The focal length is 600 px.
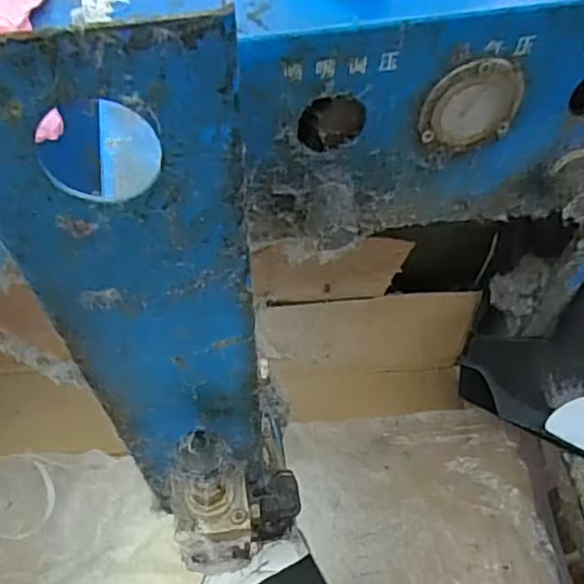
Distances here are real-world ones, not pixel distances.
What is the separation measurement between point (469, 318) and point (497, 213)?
0.23m

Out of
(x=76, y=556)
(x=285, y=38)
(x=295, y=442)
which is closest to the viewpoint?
(x=285, y=38)

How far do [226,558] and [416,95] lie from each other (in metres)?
0.28

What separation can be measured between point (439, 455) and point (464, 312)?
16.1 centimetres

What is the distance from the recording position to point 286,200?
42.4 cm

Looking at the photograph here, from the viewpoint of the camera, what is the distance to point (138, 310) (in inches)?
6.83

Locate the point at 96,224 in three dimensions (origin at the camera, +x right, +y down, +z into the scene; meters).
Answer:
(-0.046, -0.014, 0.146)

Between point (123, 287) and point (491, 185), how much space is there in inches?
13.51

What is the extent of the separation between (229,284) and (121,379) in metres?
0.06

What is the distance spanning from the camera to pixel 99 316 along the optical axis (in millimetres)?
173

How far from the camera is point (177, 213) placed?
0.486ft

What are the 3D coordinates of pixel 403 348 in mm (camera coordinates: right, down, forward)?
(127, 71, 712)

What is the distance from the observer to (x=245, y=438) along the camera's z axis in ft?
0.84

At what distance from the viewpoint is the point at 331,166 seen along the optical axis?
0.41m

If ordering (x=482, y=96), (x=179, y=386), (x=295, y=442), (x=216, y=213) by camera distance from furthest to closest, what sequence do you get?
1. (x=295, y=442)
2. (x=482, y=96)
3. (x=179, y=386)
4. (x=216, y=213)

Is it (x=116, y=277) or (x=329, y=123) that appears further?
(x=329, y=123)

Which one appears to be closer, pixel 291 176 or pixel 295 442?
pixel 291 176

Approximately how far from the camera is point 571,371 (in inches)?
24.18

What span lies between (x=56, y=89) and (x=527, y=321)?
0.56 metres

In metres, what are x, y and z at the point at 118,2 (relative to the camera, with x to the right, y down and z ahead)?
(-0.092, -0.143, 0.354)

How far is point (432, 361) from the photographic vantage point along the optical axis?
0.72 meters

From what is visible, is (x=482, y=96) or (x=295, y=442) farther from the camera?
(x=295, y=442)

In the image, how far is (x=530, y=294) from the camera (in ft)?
1.95
